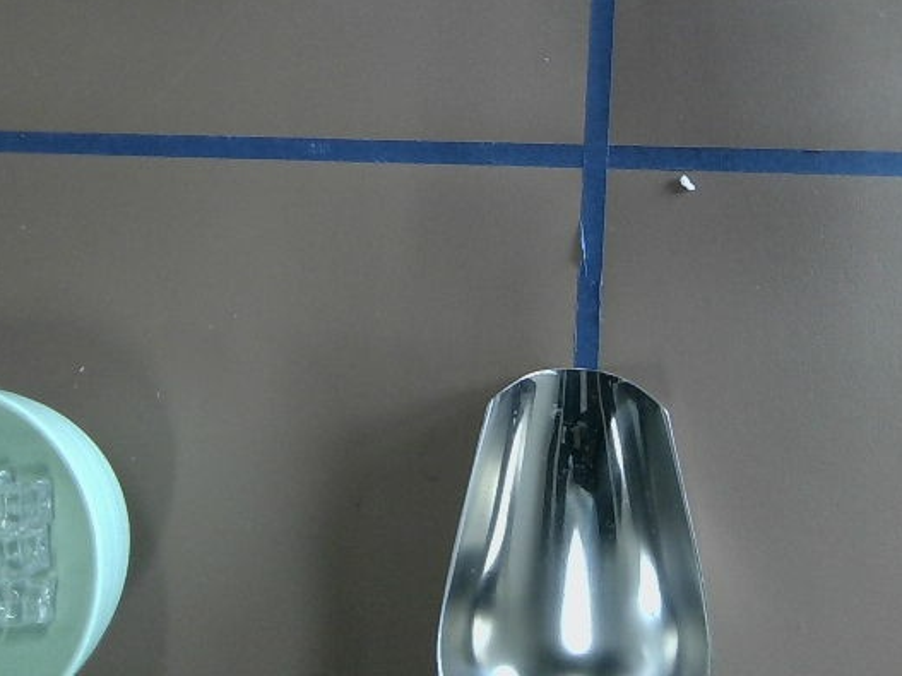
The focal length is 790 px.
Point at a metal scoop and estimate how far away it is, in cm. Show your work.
Pixel: (577, 539)
Edges: (459, 521), (690, 521)
Apparent size = 690 - 459 = 231 px
Actual size: about 8.8 cm
Depth = focal length * actual size / apparent size = 790 * 8.8 / 231 = 30.1 cm
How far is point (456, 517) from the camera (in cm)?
33.1
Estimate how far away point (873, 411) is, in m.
0.317
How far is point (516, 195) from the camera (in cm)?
33.7
